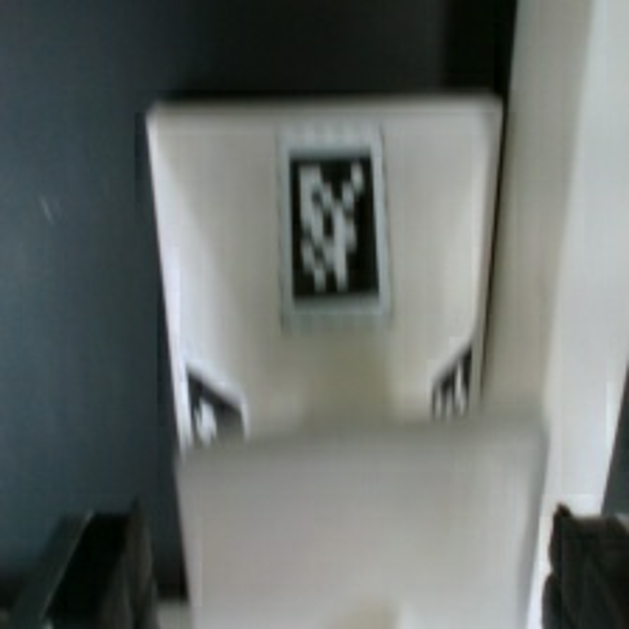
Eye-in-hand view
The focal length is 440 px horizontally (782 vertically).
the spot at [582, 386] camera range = 10 cm.
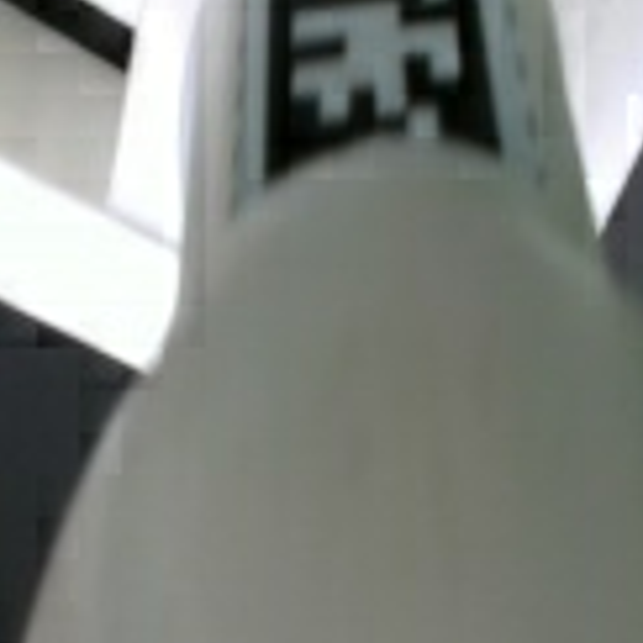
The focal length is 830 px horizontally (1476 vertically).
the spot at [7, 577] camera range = 24 cm.
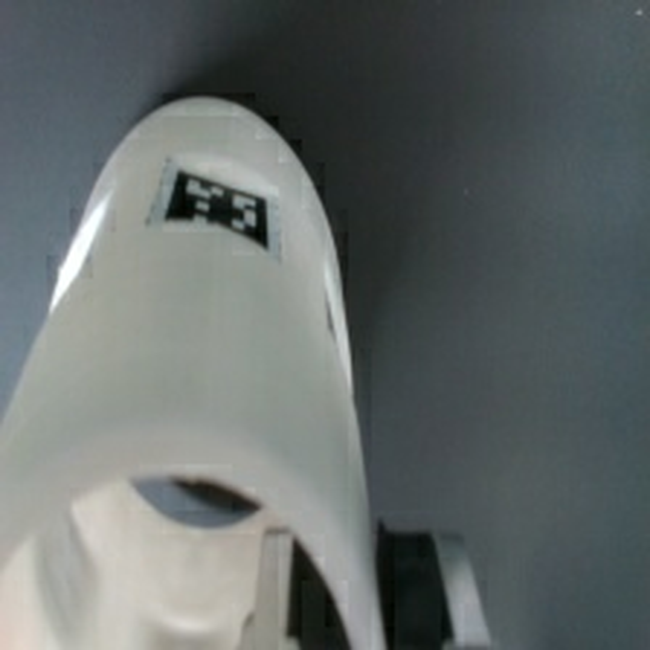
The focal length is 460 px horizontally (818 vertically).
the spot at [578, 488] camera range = 18 cm.
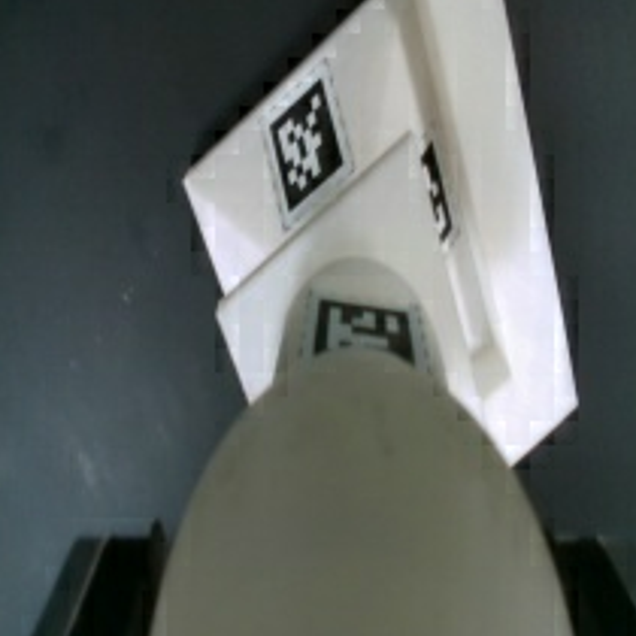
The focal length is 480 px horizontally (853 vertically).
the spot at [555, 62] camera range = 18 cm.
